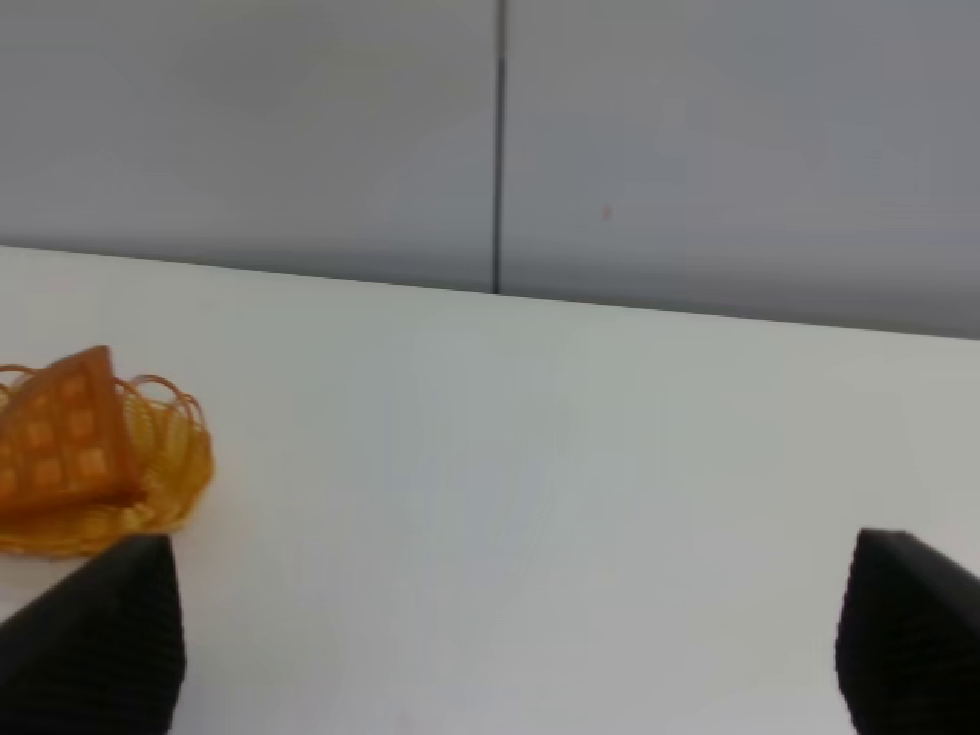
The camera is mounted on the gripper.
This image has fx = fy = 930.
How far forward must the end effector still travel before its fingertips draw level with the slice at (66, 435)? ~14 in.
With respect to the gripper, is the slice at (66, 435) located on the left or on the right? Left.
